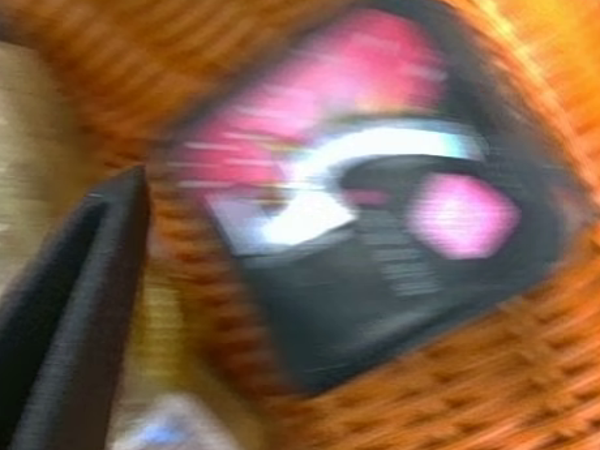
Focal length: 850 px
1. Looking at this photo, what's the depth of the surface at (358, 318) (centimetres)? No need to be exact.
11 cm
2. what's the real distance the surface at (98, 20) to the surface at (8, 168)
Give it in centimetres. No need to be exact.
4 cm
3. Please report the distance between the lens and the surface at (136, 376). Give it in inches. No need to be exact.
6 in
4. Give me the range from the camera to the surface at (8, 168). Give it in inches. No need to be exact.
6 in
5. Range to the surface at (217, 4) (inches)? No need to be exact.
7 in
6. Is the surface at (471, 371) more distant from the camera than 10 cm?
yes
